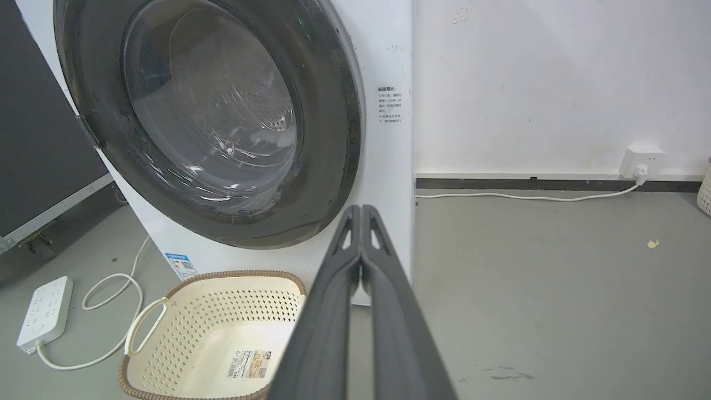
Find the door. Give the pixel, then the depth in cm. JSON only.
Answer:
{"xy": [211, 111], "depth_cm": 45.9}

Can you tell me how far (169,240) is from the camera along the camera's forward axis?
24.92 inches

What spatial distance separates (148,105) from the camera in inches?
18.11

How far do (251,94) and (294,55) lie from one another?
0.14 metres

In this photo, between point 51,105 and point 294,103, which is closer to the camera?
point 294,103

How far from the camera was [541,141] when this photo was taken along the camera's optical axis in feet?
2.77

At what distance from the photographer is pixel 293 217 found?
43.1 cm

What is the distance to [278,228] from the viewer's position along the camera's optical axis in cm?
45.4

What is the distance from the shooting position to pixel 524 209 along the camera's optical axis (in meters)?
0.87

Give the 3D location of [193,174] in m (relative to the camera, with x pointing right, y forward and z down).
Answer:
(-0.296, 0.504, -0.042)

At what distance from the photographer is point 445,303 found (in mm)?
631

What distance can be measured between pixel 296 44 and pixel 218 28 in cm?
15.5

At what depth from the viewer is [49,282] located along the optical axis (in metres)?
0.85

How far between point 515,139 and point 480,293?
51.7 cm

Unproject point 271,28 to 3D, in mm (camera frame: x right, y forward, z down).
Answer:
(-90, 301, -190)

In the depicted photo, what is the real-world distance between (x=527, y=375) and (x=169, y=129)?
2.623 feet

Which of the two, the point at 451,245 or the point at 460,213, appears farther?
the point at 460,213

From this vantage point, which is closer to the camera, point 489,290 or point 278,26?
point 278,26
